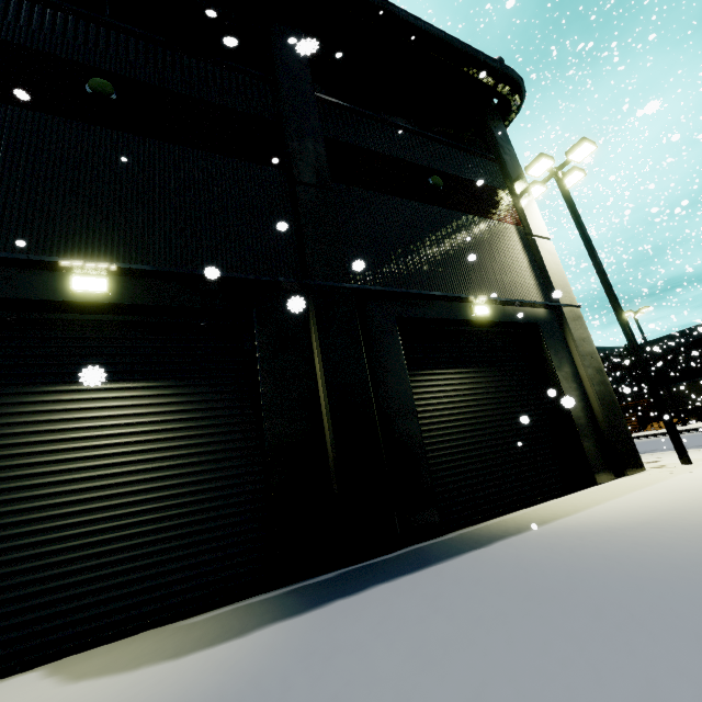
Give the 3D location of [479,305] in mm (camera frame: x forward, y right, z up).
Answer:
(8891, 3265, 1153)

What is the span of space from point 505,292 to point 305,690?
31.6ft

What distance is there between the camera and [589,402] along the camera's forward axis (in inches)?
384

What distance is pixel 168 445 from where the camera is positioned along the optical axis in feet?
17.4

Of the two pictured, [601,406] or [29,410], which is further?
[601,406]

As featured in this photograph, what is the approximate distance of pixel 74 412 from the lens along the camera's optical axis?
16.2 ft

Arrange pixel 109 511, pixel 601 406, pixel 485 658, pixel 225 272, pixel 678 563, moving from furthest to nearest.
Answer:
pixel 601 406, pixel 225 272, pixel 109 511, pixel 678 563, pixel 485 658

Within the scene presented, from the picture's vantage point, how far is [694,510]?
5008 millimetres

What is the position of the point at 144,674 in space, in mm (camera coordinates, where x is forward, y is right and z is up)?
(3082, -1816, -2836)

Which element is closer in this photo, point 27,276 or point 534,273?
point 27,276

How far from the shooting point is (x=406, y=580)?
4.24m

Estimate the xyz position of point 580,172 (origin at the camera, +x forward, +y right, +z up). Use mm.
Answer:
(12273, 8035, 6233)

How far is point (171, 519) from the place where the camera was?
500 centimetres

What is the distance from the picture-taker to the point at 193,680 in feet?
9.27

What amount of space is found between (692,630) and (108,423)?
645 cm

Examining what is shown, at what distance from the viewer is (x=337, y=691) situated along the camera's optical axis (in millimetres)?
2344

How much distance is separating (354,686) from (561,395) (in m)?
9.10

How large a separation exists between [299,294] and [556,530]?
579 centimetres

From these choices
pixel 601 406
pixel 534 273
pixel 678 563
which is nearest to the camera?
pixel 678 563

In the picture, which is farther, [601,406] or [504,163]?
[504,163]

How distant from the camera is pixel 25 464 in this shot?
4.54m

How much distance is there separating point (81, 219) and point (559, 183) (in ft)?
44.4

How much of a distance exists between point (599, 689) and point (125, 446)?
5604 mm
